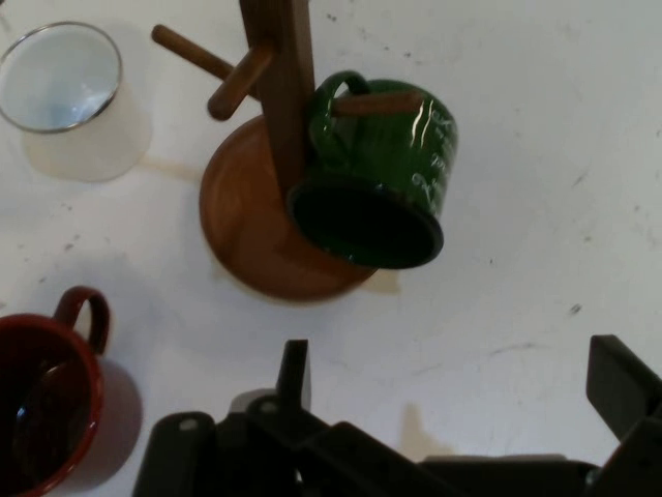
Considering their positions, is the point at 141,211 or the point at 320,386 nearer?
the point at 320,386

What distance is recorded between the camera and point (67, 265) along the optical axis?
1.505 ft

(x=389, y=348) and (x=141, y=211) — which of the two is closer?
(x=389, y=348)

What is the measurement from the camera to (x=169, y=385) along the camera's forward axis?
422 mm

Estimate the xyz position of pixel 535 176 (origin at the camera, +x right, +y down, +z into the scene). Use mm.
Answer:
(151, -53, 466)

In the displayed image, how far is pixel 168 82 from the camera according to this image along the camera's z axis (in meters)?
0.513

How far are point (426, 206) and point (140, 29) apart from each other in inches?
13.31

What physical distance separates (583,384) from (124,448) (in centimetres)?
29.6

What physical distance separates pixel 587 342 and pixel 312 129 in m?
0.241

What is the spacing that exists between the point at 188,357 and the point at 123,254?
9.4 centimetres

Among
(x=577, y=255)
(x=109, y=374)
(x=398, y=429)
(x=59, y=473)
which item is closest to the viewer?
(x=59, y=473)

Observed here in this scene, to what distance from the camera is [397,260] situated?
38.1 centimetres

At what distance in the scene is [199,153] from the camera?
19.22 inches

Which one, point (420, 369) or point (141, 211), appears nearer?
point (420, 369)

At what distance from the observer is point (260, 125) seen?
46.8 centimetres

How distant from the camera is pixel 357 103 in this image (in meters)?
0.302

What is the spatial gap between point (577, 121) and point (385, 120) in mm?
214

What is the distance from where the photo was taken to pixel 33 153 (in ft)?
1.626

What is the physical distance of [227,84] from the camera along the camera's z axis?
234 mm

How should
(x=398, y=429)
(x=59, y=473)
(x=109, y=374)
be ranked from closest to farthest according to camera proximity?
(x=59, y=473) → (x=109, y=374) → (x=398, y=429)

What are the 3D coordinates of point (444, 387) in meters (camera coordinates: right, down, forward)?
(0.074, 0.092, 0.414)

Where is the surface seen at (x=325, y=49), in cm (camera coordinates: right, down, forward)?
(-0.5, -16.4, 51.7)

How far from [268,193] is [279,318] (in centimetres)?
9.2
